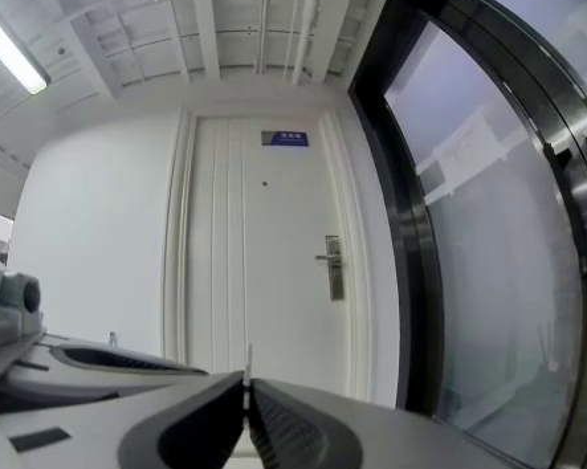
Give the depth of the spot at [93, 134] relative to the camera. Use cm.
Approx. 97.5 cm
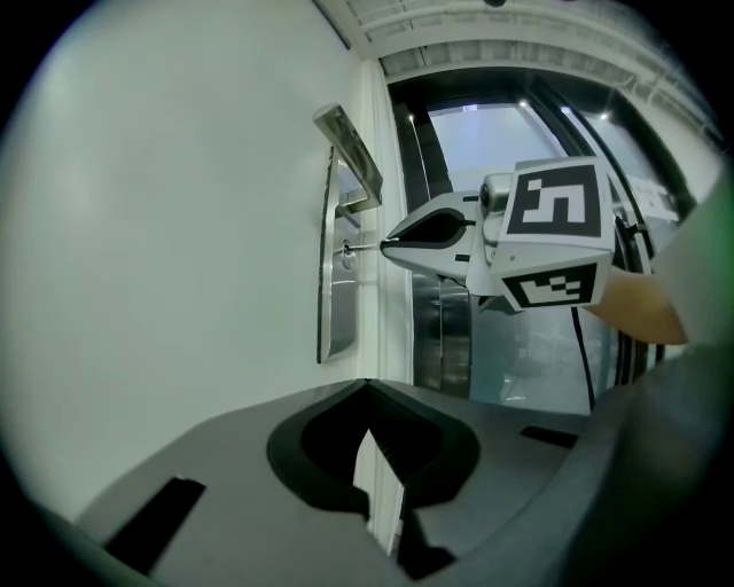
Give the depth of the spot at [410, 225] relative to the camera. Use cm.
Approx. 17.6 cm
